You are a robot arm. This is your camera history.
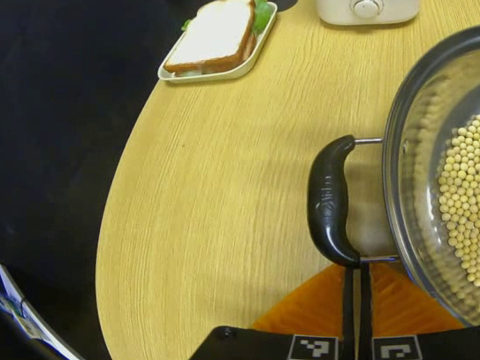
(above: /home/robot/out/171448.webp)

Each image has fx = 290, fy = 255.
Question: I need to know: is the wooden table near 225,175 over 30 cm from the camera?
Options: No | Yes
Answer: No

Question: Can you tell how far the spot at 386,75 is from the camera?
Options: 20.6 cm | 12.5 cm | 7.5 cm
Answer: 20.6 cm

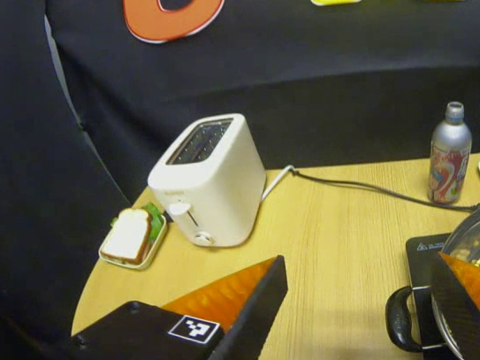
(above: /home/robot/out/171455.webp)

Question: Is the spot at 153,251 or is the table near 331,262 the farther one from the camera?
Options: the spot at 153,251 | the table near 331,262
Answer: the spot at 153,251

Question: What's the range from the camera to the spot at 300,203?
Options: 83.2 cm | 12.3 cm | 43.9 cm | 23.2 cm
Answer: 43.9 cm

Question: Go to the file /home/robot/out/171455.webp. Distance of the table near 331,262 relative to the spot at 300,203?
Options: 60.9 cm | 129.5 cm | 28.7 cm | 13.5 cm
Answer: 13.5 cm

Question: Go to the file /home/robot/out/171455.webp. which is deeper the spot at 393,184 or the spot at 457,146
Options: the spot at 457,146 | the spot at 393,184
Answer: the spot at 393,184

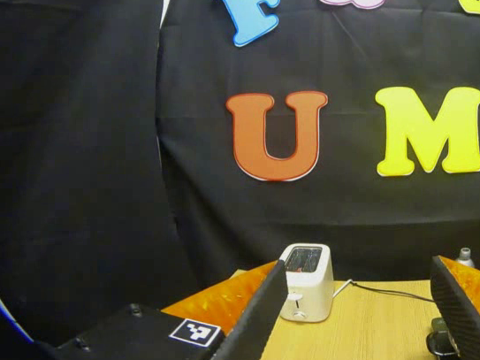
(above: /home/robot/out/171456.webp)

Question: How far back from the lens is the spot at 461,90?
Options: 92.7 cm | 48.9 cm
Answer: 48.9 cm

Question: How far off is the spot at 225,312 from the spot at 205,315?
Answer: 0.9 cm

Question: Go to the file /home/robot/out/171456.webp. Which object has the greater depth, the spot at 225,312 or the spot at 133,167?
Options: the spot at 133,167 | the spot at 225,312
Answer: the spot at 133,167

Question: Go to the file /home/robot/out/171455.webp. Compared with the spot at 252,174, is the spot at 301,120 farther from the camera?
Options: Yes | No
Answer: Yes

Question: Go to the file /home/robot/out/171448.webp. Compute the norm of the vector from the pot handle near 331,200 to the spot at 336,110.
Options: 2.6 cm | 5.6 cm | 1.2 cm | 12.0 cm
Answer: 12.0 cm

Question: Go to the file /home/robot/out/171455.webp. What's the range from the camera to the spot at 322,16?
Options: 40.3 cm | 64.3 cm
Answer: 40.3 cm

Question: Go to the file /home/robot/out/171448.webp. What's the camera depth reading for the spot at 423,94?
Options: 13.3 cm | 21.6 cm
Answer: 13.3 cm

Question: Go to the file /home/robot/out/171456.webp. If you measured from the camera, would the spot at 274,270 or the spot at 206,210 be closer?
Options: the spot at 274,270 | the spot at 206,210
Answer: the spot at 274,270

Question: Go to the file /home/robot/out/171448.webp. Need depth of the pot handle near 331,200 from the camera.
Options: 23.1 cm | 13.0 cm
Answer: 13.0 cm

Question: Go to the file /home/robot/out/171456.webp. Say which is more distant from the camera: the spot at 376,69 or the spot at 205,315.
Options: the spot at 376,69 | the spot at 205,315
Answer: the spot at 376,69

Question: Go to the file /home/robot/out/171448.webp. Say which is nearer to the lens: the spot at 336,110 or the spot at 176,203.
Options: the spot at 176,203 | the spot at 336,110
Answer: the spot at 336,110

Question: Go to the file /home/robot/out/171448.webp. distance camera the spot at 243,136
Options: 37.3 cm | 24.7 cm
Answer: 24.7 cm

